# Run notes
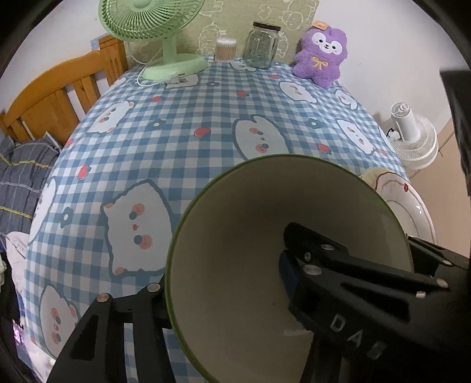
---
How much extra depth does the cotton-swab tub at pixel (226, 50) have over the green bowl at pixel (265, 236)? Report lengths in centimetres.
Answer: 23.0 cm.
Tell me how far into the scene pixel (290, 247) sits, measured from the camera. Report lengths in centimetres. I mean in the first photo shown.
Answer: 11.4 cm.
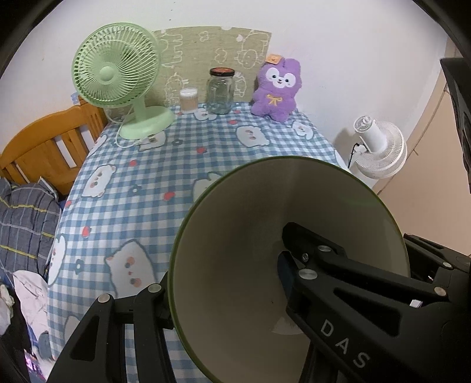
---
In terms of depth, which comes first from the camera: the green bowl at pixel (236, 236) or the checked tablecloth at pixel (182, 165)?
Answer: The green bowl.
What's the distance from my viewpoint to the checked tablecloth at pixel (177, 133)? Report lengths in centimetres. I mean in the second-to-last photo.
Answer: 23.0 cm.
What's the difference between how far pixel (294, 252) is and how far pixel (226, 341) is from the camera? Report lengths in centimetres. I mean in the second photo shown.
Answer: 3.1 cm.
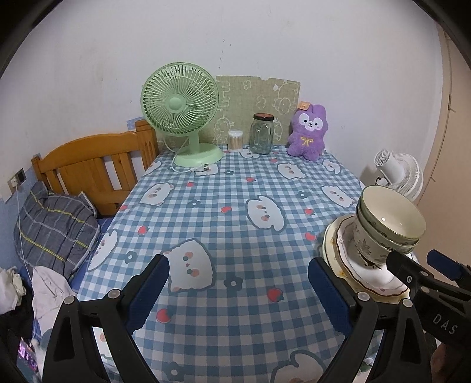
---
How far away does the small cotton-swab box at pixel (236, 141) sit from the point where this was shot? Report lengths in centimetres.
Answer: 61.5 cm.
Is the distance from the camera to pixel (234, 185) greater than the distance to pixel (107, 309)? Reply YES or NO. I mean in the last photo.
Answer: YES.
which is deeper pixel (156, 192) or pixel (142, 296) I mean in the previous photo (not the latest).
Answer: Pixel (156, 192).
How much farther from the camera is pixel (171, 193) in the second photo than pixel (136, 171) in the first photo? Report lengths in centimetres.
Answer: 12.6 cm.
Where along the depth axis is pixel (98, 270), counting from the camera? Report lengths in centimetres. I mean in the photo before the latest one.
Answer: 21.8 cm.
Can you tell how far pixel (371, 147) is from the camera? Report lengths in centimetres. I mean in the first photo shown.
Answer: 28.9 cm.
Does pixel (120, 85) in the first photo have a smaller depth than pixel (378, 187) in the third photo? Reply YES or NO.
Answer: NO.
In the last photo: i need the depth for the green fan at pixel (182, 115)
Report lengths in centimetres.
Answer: 41.2 cm.
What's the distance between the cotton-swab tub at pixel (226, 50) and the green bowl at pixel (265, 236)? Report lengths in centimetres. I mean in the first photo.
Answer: 48.9 cm.
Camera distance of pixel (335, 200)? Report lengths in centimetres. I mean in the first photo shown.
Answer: 10.5 cm.
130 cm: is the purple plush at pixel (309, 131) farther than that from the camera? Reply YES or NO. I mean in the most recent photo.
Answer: NO.
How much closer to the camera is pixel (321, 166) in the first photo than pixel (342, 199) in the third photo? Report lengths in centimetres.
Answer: 33.2 cm.
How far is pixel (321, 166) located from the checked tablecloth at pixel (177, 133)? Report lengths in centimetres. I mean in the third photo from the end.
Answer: 20.4 cm.
